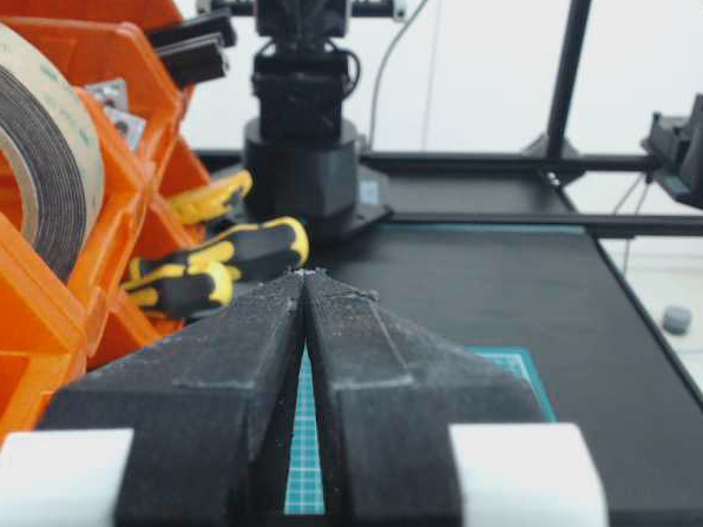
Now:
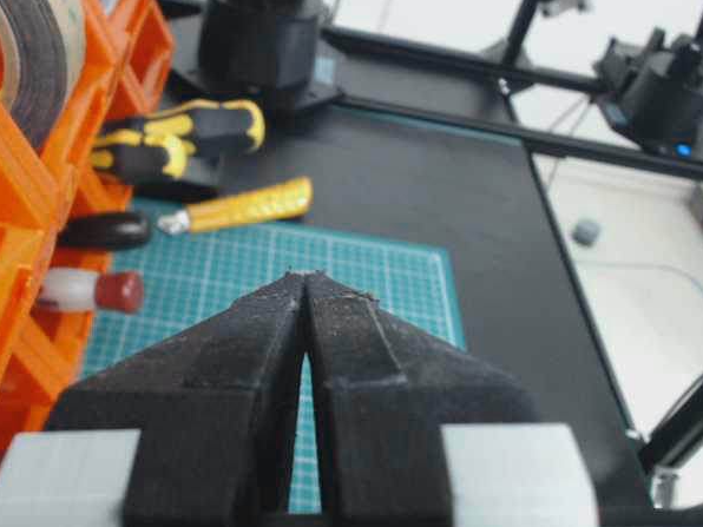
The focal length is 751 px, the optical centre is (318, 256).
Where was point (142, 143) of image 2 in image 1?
[185, 273]
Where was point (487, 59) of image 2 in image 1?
[531, 156]
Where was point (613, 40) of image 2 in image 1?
[657, 115]
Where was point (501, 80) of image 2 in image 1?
[550, 174]
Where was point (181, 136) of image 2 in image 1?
[224, 262]
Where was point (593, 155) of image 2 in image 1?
[663, 229]
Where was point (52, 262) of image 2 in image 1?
hidden
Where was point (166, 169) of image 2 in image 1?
[213, 296]
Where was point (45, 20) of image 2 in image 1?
[56, 144]
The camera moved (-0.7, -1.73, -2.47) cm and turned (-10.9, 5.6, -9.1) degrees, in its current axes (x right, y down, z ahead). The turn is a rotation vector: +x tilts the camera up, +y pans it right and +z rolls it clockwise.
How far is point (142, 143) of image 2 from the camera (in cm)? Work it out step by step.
Same point in image 1: (185, 273)
Lens distortion: small
With the camera's turn undone = (185, 273) rotated by (10.9, -5.6, 9.1) degrees = (115, 100)
Disparity in y = 100 − 143 = -43 px
Pixels from centre = 100 − 256 = -156 px
Depth = (focal length × move down − pixels from centre × move ahead) / disparity = (751 × (-1.73) − (-156) × (-2.47)) / (-43) = (-1299.23 − 385.32) / (-43) = -1684.55 / (-43) = 39.2 cm
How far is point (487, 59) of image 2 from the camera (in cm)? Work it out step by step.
Same point in image 1: (531, 156)
Lens distortion: small
With the camera's turn undone = (531, 156) rotated by (10.9, -5.6, 9.1) degrees = (485, 40)
Disparity in y = 40 − 59 = -19 px
Pixels from centre = 40 − 256 = -216 px
Depth = (focal length × move down − pixels from centre × move ahead) / disparity = (751 × (-1.73) − (-216) × (-2.47)) / (-19) = (-1299.23 − 533.52) / (-19) = -1832.75 / (-19) = 96.5 cm
